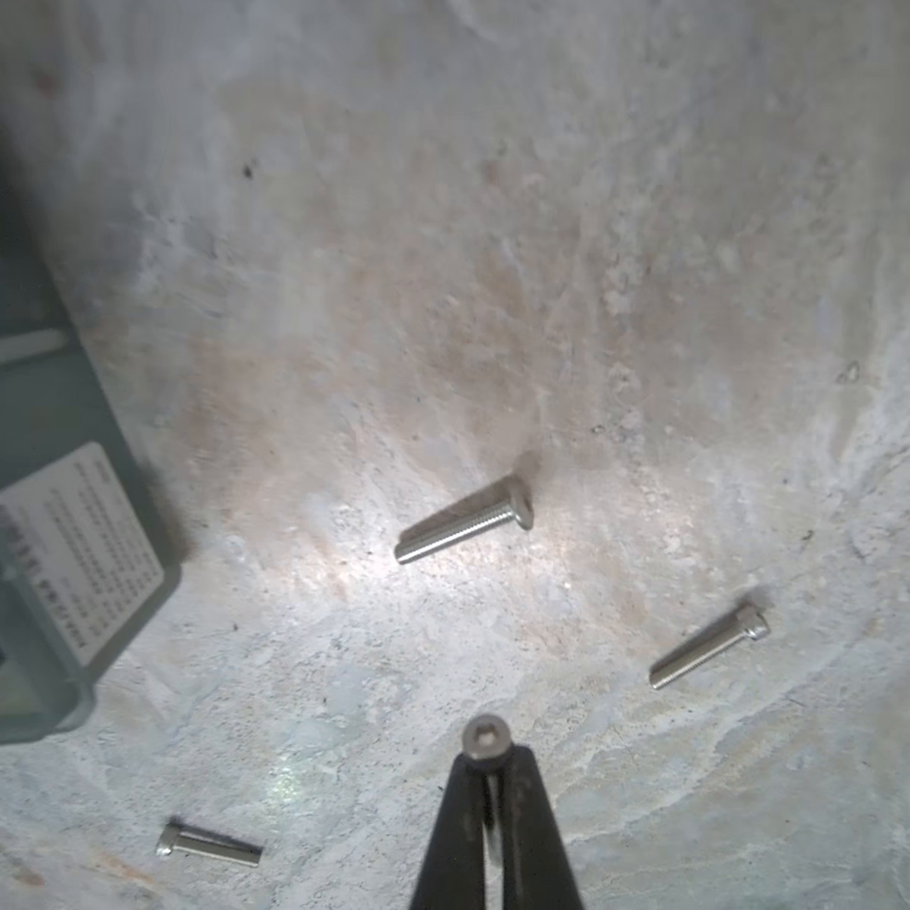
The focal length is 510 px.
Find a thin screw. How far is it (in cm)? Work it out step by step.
Location: (739, 627)
Edges: (650, 671), (762, 615)
Size in pixels = sqrt((762 - 650)**2 + (671 - 615)**2) = 125 px
Real size ~ 3.4 cm
Depth = focal length * real size / size in pixels = 510 * 3.4 / 125 = 13.9 cm
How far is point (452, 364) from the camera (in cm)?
11.7
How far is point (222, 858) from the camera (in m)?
0.187
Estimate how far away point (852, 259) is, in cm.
10.5
